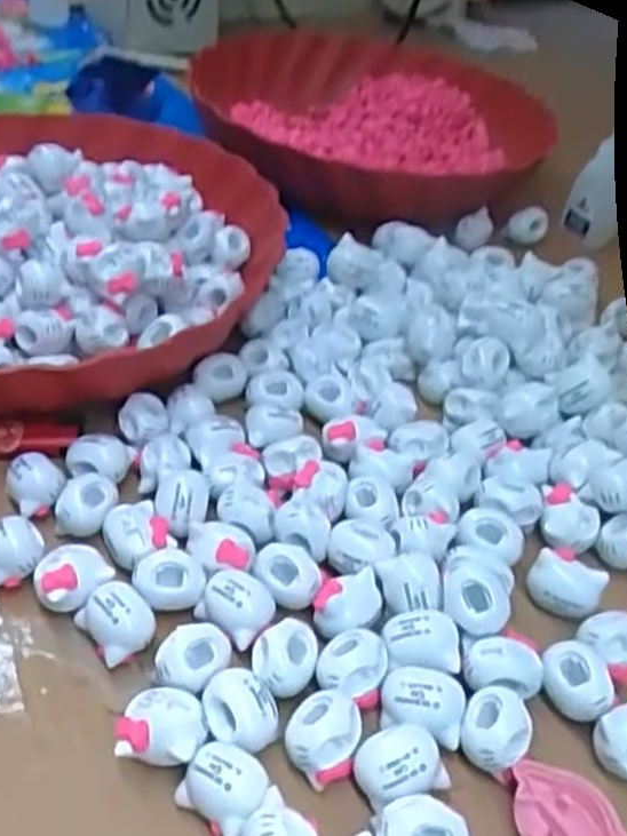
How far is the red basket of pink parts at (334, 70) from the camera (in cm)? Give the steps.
Opposite edges: (189, 80), (555, 146)
True size ≈ 25.9 cm
Size in the image = √((555 - 189)² + (146 - 80)²) = 372 px
Focal length ≈ 860 px
Distance = focal length × true size / size in the image = 860 × 25.9 / 372 = 59.9 cm
